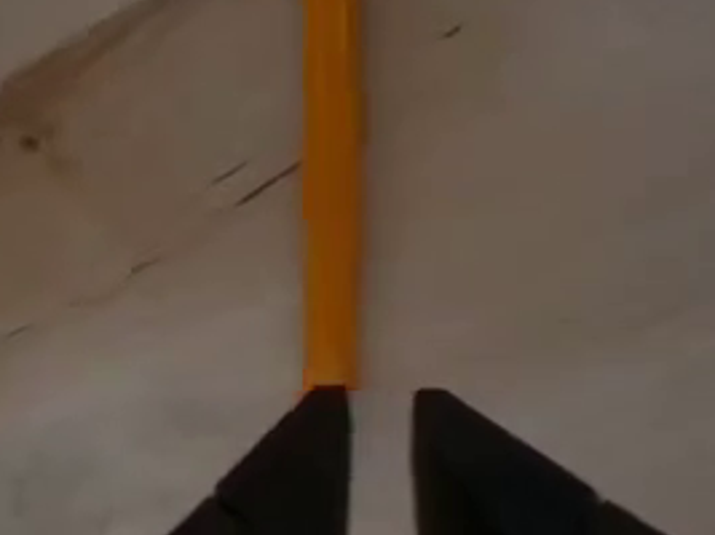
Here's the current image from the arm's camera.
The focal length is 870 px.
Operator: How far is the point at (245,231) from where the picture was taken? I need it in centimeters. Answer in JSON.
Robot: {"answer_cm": 13.2}
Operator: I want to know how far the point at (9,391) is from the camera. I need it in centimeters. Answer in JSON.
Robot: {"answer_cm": 14.2}
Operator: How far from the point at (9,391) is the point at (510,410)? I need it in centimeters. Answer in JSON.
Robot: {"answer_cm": 8.3}
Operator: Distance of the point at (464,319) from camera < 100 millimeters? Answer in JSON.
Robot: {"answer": false}
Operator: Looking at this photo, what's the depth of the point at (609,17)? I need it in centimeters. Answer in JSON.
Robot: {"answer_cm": 12.0}
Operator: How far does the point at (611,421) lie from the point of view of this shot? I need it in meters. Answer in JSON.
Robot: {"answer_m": 0.136}
